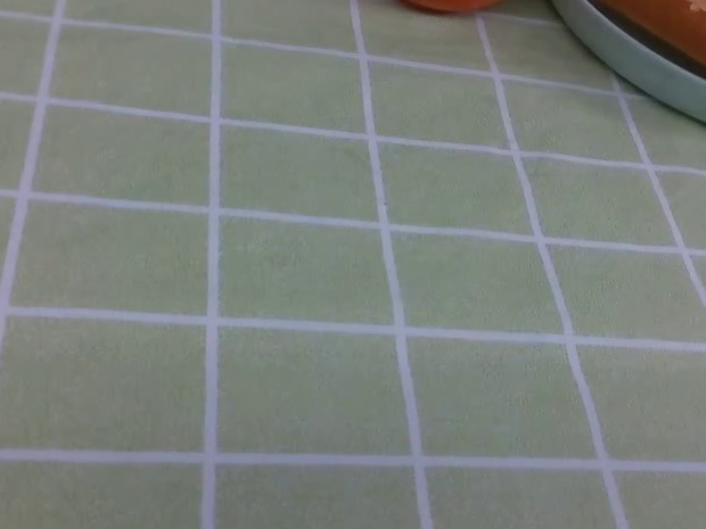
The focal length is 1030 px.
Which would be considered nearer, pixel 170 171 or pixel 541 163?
pixel 170 171

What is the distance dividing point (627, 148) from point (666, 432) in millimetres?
117

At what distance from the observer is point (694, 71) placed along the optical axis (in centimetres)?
36.2

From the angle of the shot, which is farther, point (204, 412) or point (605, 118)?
point (605, 118)

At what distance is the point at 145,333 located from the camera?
0.799 ft

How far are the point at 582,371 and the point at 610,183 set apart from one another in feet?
0.27

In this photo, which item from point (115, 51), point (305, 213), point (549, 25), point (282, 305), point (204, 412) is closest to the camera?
point (204, 412)

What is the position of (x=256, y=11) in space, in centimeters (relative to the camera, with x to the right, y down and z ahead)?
(-3.2, -8.4, 34.6)

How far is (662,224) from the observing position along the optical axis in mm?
313

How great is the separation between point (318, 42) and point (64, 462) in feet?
0.57

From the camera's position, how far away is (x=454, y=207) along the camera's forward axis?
0.30 metres

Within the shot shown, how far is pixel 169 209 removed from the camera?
0.896ft

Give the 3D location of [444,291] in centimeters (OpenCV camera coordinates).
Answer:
(2.4, 0.7, 27.3)

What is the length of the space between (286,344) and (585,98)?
6.34 inches

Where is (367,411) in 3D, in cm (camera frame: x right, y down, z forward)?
(0.3, 3.4, 24.0)

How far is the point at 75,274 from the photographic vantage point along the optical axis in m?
0.25

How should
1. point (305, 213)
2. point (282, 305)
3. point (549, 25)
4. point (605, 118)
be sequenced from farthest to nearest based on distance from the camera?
point (549, 25)
point (605, 118)
point (305, 213)
point (282, 305)

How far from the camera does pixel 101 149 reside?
11.18 inches

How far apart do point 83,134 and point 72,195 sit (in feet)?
0.08

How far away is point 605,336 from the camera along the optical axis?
0.898 feet

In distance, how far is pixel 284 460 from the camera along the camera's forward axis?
226mm

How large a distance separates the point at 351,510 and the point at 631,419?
7.9 centimetres

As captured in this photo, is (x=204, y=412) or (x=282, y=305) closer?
(x=204, y=412)
